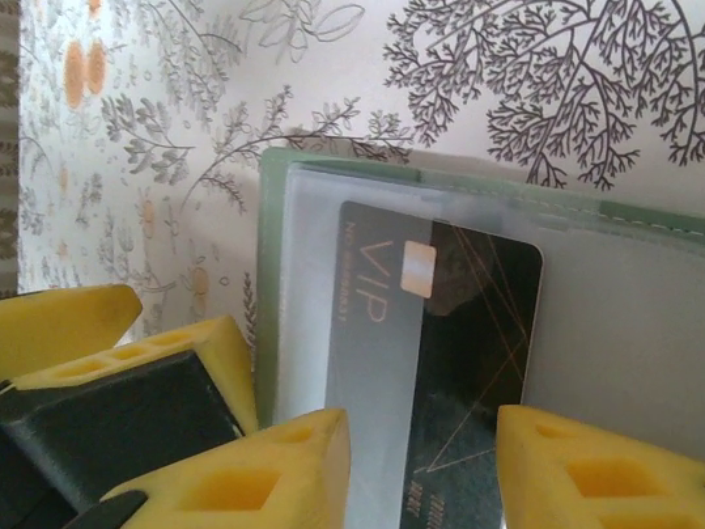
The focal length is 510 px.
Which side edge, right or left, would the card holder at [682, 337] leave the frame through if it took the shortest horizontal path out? right
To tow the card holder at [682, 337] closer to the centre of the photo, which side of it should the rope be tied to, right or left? left
